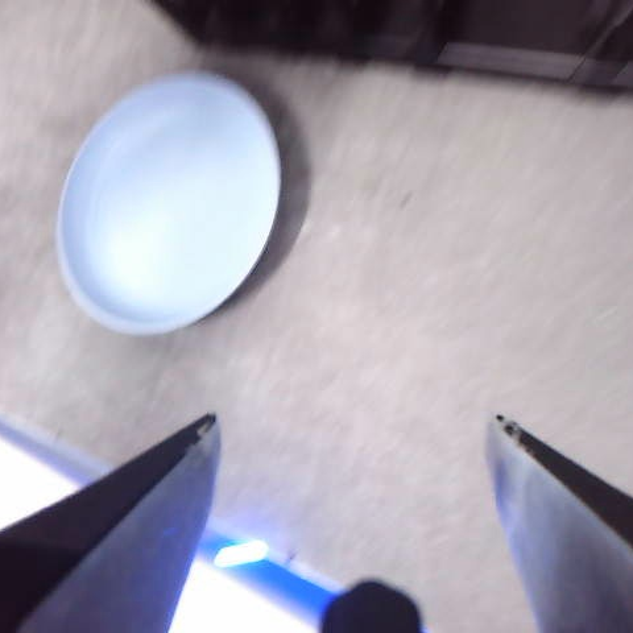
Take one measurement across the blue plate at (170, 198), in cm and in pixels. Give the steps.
Real span ~ 20.3 cm
Opposite edges: (107, 328), (230, 81)
Span in pixels = sqrt((230 - 107)**2 + (328 - 81)**2) = 276 px
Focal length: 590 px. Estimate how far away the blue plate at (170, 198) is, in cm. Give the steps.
Distance from the camera = focal length * real span / span in pixels = 590 * 20.3 / 276 = 43.4 cm
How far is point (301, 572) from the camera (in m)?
0.381
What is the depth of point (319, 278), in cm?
41.2
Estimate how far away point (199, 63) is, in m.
0.487
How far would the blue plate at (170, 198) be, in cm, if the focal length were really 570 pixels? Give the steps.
Distance from the camera = focal length * real span / span in pixels = 570 * 20.3 / 276 = 41.9 cm
